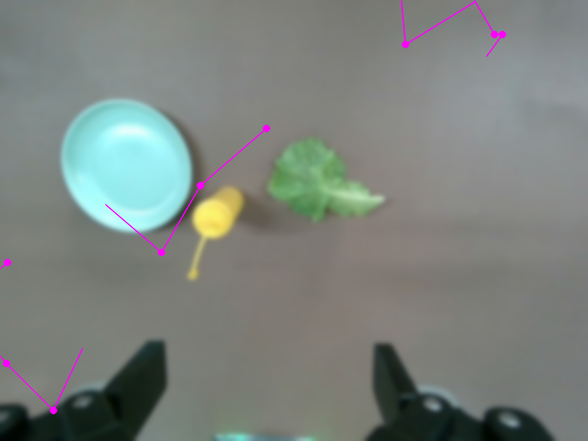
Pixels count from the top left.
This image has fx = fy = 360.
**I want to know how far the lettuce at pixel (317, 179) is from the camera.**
Around 54.0 cm

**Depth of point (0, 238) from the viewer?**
Around 59.4 cm

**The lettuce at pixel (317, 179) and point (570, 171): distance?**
Around 39.7 cm

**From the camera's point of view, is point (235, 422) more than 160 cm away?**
No

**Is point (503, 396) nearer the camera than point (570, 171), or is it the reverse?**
Point (570, 171)

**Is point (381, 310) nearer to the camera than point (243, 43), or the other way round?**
Point (243, 43)

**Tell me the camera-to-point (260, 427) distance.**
Around 67.3 cm

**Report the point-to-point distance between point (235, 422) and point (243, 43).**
Around 66.1 cm

